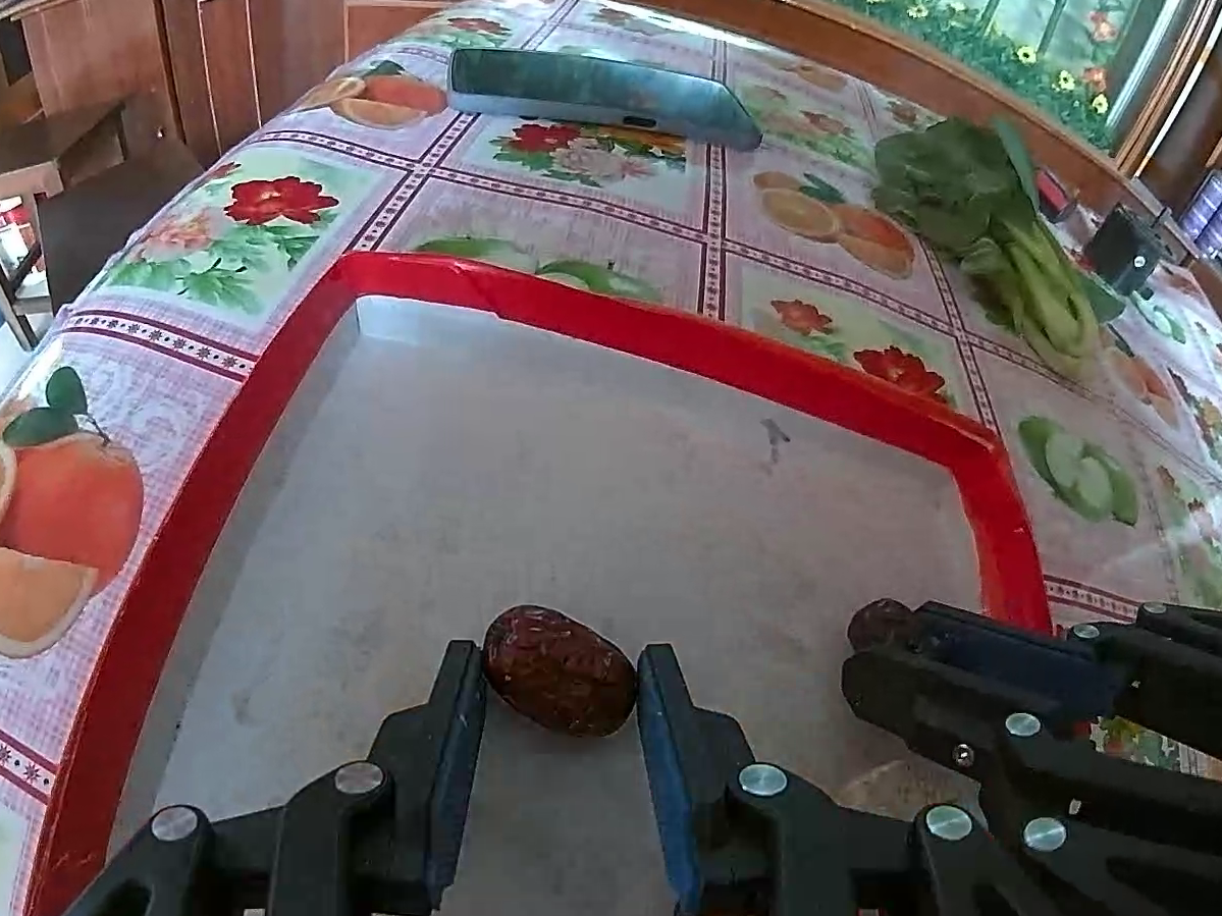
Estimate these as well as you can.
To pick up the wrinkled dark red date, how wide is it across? 0.021 m.
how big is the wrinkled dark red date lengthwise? 0.031 m.
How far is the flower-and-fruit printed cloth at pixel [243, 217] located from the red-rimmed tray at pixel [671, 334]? 0.156 m.
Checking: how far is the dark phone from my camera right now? 0.269 m.
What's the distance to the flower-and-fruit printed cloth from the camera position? 0.188 m.
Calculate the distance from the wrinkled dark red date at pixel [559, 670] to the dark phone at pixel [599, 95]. 0.282 m.
